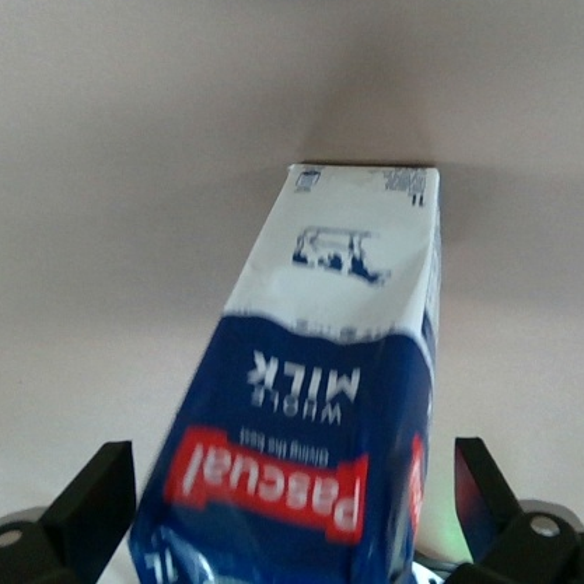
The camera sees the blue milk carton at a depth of 15.7 cm.
